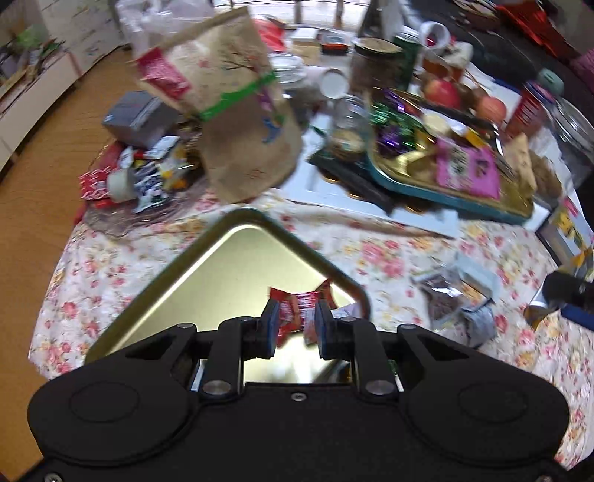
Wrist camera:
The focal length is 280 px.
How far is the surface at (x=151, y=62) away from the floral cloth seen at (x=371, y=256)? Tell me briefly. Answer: 13.4 inches
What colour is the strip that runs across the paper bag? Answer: The strip across the paper bag is green.
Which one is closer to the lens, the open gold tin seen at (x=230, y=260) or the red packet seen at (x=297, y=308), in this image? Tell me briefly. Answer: The red packet, by the look of it.
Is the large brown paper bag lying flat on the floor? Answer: No, the brown paper bag is standing upright on the table.
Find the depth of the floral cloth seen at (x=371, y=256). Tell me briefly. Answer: 12.6 inches.
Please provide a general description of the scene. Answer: A black two-fingered gripper is positioned above a table covered with a floral cloth. A metallic tray containing a few small wrapped items lies beneath the gripper, while jars, packets, a paper bag and a second, fuller tray crowd the far side of the table. A wooden-toned floor is visible to the left.
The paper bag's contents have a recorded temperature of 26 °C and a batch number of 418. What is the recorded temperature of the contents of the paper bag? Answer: 26 °C
